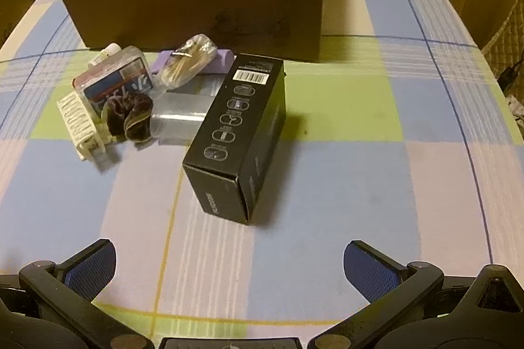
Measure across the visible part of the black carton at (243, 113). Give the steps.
True span ≈ 14.7 cm
Edges: (207, 213), (265, 56)
Span in the image = √((265 - 207)² + (213 - 56)²) = 167 px
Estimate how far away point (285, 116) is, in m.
0.36
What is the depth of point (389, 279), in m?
0.09
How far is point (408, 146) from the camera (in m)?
0.32
